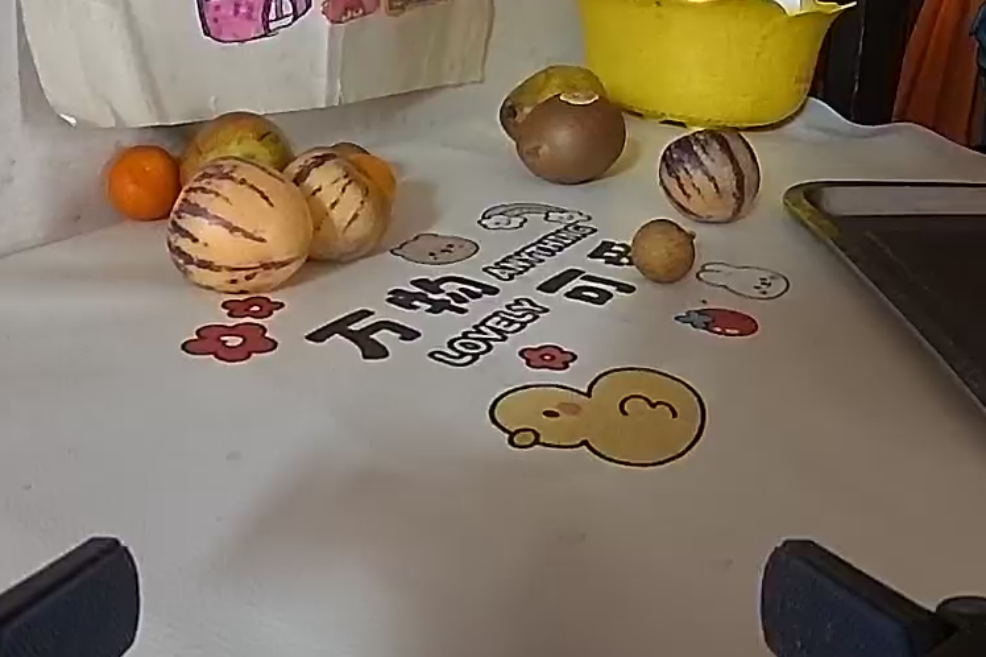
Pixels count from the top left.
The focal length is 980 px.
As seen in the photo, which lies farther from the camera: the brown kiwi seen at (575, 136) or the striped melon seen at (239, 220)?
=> the brown kiwi
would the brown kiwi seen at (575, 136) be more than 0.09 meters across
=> no
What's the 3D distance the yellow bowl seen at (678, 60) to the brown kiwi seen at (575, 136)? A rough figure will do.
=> 0.17 meters
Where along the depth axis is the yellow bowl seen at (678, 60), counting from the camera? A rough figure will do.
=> 0.63 meters
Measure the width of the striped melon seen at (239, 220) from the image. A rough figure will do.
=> 0.05 meters
